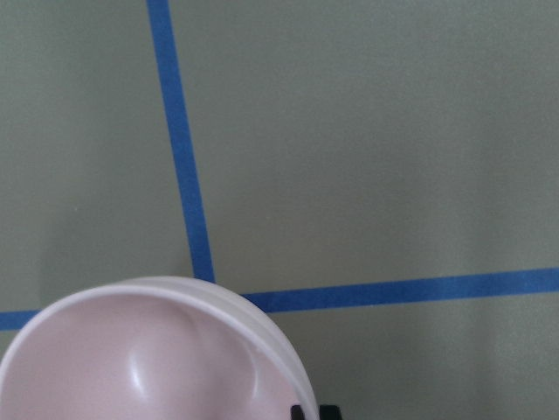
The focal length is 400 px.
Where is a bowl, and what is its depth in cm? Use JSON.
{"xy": [131, 359], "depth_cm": 18.8}
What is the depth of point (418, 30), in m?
0.165
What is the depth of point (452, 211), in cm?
17.2
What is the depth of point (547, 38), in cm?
15.9
